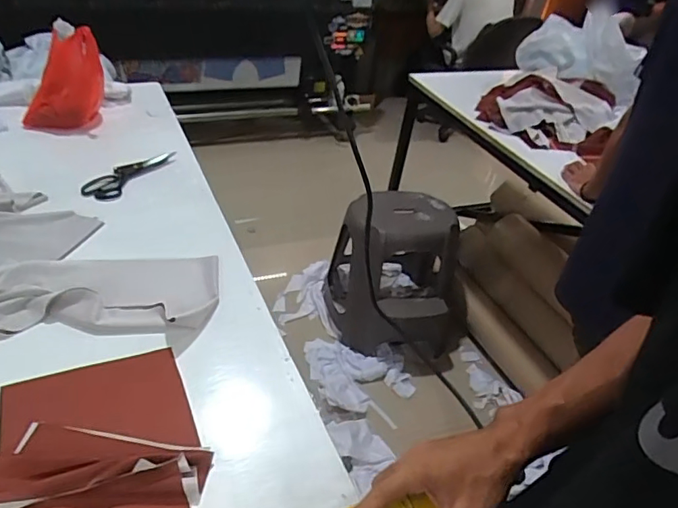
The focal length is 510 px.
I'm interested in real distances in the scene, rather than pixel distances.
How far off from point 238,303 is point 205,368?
0.132 meters

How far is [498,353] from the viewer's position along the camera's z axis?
199.3 centimetres

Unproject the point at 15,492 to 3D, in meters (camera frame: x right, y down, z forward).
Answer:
(-0.339, 0.250, 0.516)

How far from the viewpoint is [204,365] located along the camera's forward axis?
0.699 m

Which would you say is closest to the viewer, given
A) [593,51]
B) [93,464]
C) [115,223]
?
[93,464]

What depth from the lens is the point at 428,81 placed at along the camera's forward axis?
1.881 metres

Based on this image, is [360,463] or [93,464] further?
[360,463]

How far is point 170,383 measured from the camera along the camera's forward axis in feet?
2.170

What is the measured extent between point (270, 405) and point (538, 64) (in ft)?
5.495

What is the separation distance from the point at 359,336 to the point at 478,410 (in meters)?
0.484

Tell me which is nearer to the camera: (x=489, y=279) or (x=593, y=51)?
(x=593, y=51)

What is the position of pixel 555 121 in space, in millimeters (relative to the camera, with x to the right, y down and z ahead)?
(634, -389, 1545)

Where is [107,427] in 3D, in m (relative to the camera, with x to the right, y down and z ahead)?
(-0.280, 0.209, 0.600)

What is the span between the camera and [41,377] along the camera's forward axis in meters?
0.646

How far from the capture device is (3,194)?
940 millimetres

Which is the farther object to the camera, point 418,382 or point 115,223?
point 418,382

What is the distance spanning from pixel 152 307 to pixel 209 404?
7.92 inches

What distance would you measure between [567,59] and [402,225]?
76.0 cm

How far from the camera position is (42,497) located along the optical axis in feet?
1.697

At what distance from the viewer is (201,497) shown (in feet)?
1.799

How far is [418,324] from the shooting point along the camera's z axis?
1879mm

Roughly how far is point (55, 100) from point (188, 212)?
0.487 meters

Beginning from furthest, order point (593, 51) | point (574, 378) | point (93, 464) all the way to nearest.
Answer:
point (593, 51)
point (93, 464)
point (574, 378)
